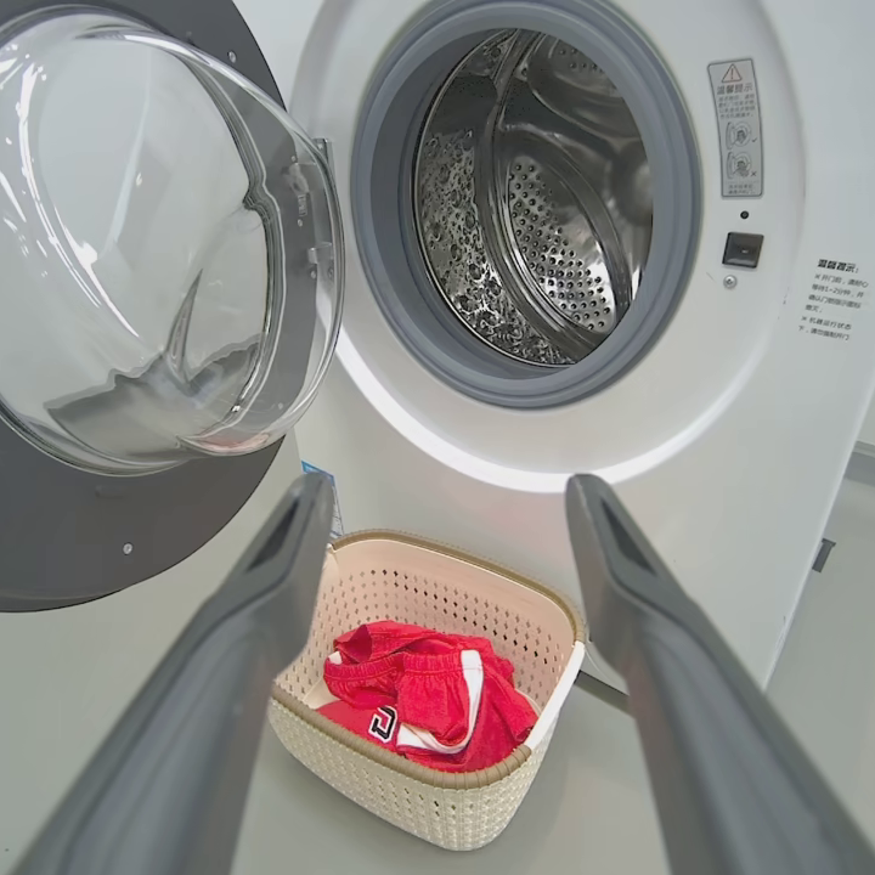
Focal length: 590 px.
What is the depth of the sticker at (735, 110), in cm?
32.5
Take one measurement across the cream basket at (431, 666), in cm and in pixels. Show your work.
Actual size ≈ 23.7 cm
Endpoints: (370, 811), (477, 559)
Apparent size = √((477 − 370)² + (811 − 559)²) = 274 px
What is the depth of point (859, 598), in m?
0.710
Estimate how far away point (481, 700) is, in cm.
50.1
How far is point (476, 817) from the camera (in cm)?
43.6
